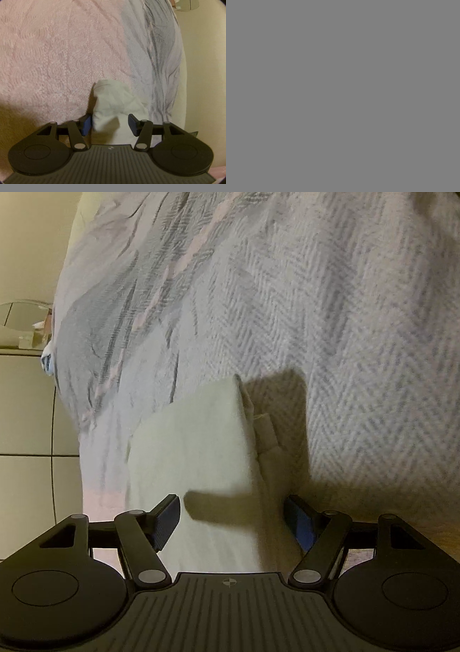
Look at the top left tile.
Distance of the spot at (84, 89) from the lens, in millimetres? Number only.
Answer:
135
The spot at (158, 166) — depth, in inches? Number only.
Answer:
1.6
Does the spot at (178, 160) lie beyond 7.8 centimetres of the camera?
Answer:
no
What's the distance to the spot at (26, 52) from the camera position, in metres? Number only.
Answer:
0.071
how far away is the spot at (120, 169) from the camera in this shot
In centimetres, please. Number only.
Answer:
4.2
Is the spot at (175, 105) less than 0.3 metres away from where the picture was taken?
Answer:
no
